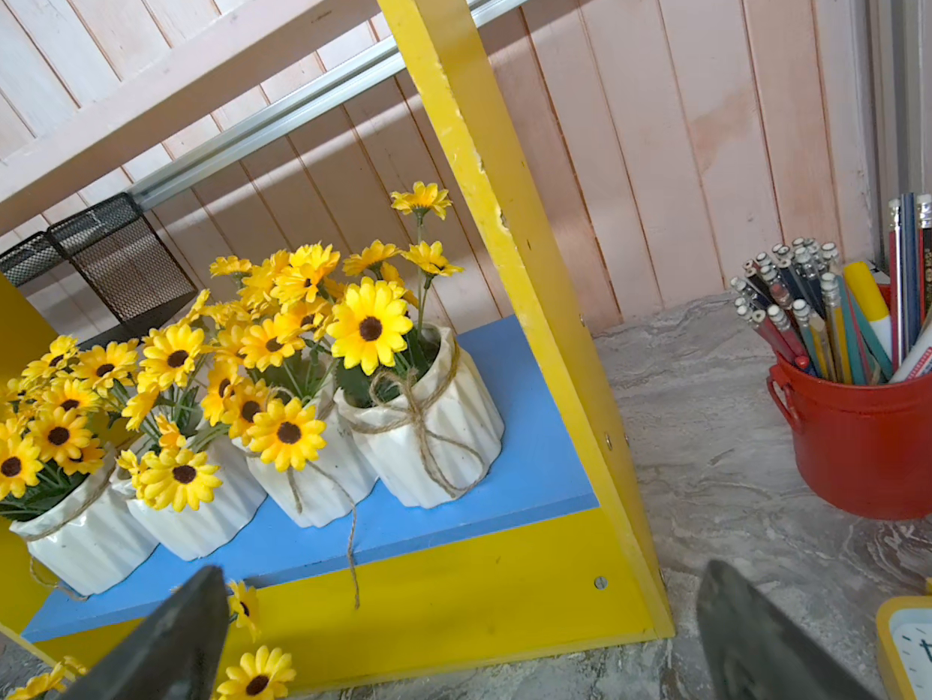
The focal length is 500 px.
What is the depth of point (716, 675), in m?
0.092
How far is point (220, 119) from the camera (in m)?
0.585
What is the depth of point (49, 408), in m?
0.368
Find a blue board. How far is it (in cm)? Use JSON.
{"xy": [537, 486], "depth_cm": 30.4}
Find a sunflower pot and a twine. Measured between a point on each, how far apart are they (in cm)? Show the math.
Sunflower pot: pixel (432, 467), depth ≈ 30.1 cm
Twine: pixel (417, 408), depth ≈ 28.8 cm
Gap in the image plane ≈ 3.6 cm
Depth gap = 30.1 − 28.8 = 1.3 cm
Distance = √(gap in the image plane² + depth gap²) = √(3.6² + 1.3²) = 3.8 cm
